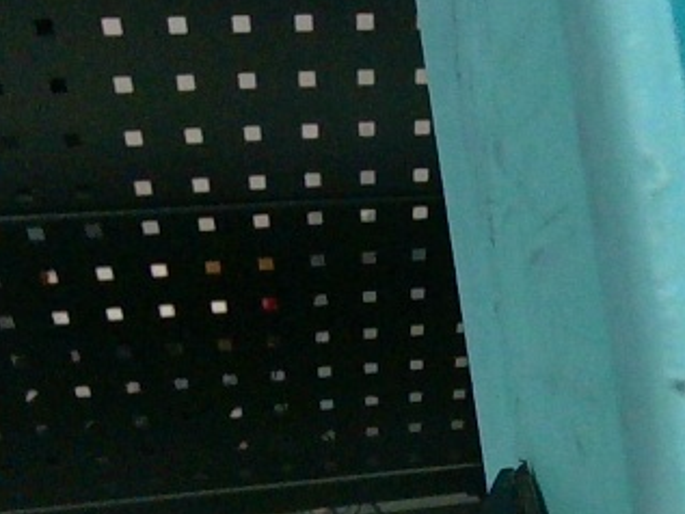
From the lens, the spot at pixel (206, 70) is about 542 mm away.
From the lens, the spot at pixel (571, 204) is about 67 mm away.
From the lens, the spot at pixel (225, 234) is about 601 mm away.
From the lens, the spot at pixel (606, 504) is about 68 mm away.
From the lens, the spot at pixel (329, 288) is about 716 mm away.
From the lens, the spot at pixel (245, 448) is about 688 mm away.
